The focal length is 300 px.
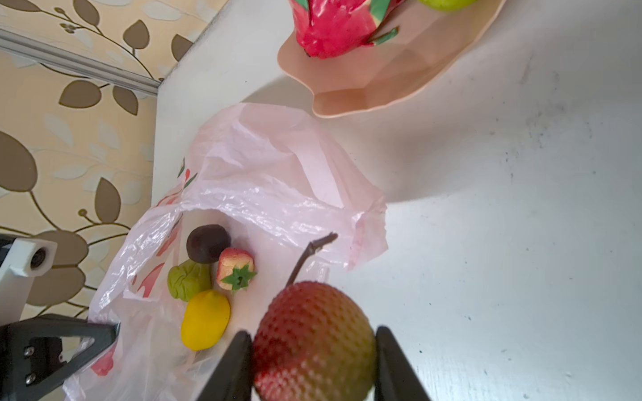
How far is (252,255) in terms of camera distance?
43.4 cm

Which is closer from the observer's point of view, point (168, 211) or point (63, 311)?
point (168, 211)

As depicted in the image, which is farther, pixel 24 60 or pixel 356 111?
pixel 24 60

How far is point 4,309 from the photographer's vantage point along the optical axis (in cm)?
28.3

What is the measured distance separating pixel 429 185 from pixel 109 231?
0.809m

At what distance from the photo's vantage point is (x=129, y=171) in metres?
0.808

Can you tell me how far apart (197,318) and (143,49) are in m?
0.658

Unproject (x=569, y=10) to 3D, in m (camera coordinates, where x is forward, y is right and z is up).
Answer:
(0.200, 0.170, 0.122)

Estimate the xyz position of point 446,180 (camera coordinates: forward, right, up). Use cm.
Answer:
(25.2, 10.4, 1.7)

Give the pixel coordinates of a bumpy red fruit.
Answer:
[312, 359]

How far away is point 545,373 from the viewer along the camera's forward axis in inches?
8.05

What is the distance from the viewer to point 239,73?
0.514 meters

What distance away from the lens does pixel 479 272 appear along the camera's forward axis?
9.16 inches

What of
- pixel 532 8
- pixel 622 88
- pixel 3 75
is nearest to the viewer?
pixel 622 88

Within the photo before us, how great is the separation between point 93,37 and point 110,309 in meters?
0.699

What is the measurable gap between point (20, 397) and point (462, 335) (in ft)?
1.230

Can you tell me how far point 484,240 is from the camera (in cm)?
23.1

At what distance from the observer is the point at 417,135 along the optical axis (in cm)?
27.1
